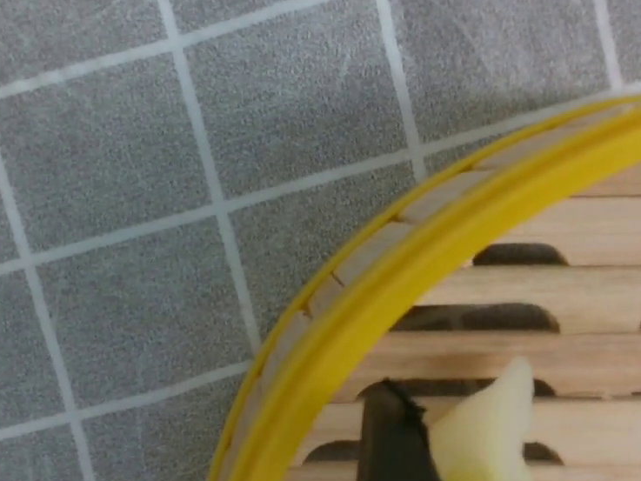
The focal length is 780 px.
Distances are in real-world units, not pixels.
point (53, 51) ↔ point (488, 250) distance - 0.103 m
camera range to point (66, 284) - 0.177 m
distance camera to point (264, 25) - 0.174 m
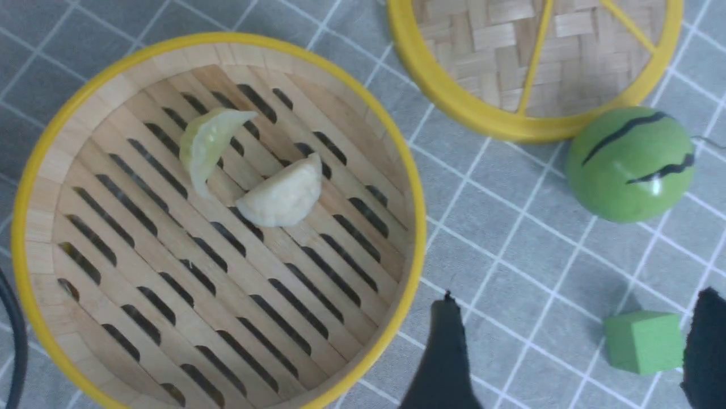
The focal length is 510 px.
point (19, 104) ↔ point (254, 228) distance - 0.177 m
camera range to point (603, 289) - 0.369 m
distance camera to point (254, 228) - 0.321 m
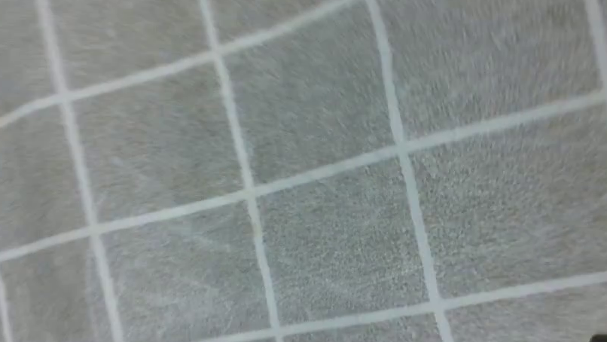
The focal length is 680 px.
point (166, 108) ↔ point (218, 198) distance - 0.030 m
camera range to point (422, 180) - 0.166 m
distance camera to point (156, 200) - 0.197 m
